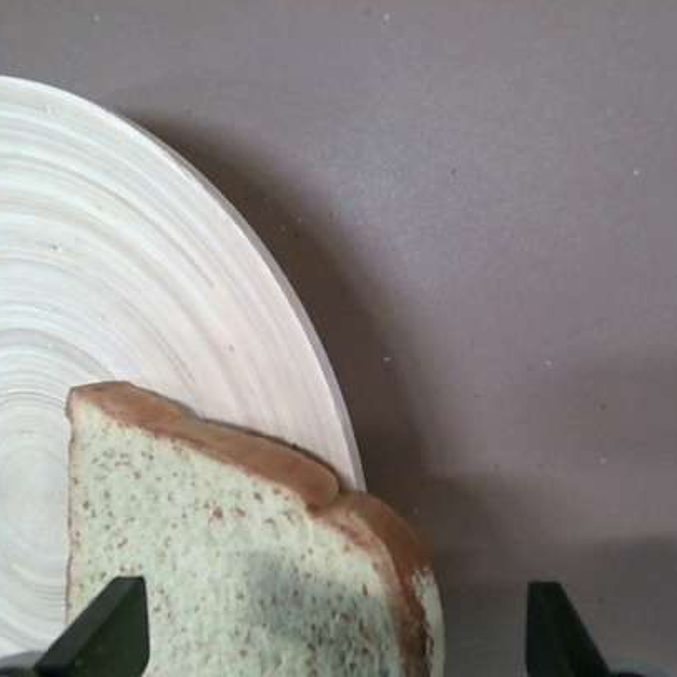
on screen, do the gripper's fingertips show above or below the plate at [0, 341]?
The gripper's fingertips appear below the plate at [0, 341] in the shot.
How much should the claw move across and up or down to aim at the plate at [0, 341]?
Move the gripper 5.1 inches left and 2.3 inches up.
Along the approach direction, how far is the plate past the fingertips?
3.0 inches ahead.
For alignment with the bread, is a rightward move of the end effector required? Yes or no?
no
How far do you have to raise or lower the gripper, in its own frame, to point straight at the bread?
Moving 0.3 inches down aligns it.
